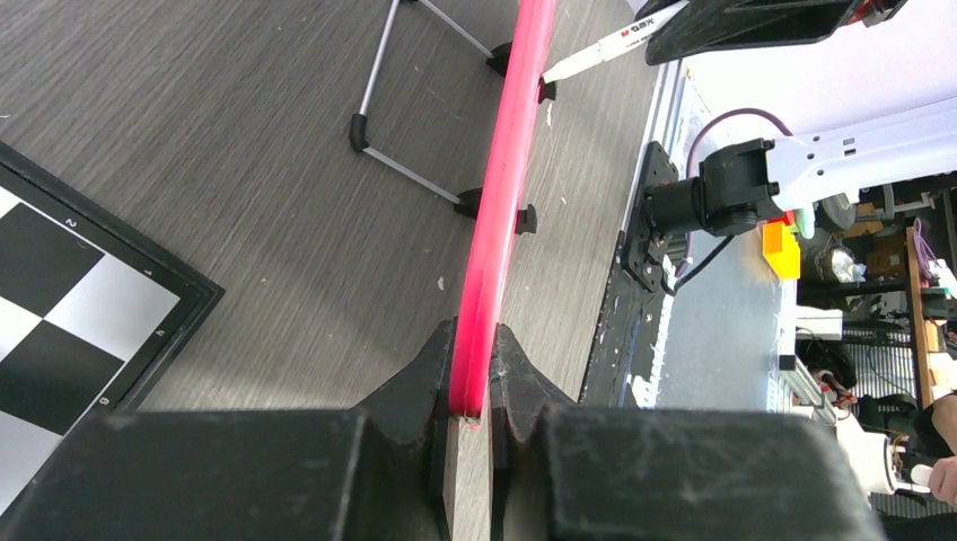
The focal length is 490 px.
How far in front of the tool tip does the white marker at (613,45) sit along the gripper's pointing direction, ignoring sideways offset?
a. 0.14m b. 0.27m c. 0.04m d. 0.07m
Answer:
a.
Before grasping the white marker at (613,45), should you move the gripper right?
a. No b. Yes
Answer:
b.
